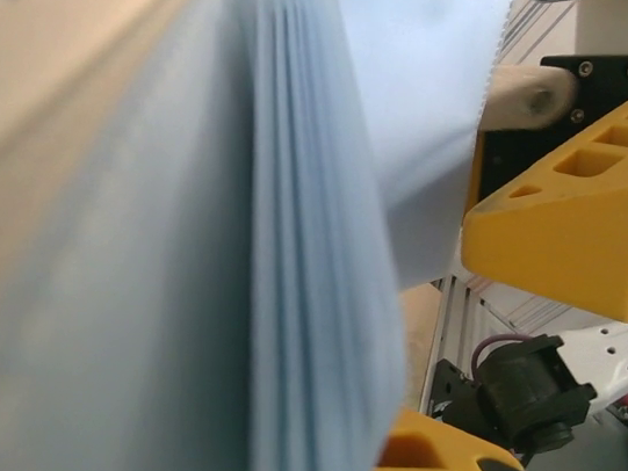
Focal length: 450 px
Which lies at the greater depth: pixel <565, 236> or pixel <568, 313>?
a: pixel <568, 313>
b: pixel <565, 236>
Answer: a: pixel <568, 313>
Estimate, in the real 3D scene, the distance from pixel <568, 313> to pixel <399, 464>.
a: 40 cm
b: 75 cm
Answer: b: 75 cm
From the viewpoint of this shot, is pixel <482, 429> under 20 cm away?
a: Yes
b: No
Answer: b: No
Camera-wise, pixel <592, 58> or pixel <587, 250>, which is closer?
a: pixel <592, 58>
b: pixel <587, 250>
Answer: b: pixel <587, 250>
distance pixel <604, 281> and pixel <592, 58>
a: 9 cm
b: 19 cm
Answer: a: 9 cm
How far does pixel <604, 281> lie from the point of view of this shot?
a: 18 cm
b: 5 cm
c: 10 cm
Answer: c: 10 cm
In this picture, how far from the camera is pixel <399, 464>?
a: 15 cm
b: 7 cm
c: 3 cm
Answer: b: 7 cm
